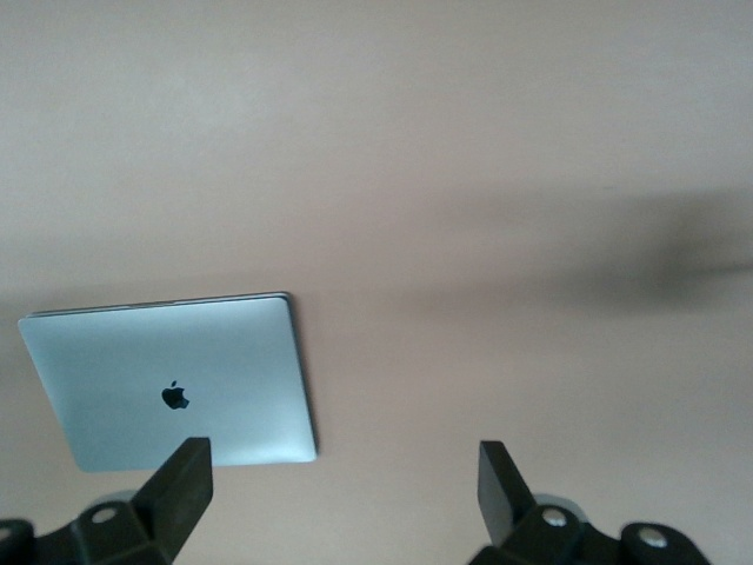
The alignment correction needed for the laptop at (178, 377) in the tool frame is 22cm to the left and 9cm down.
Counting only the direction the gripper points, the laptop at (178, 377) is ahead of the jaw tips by 35cm.
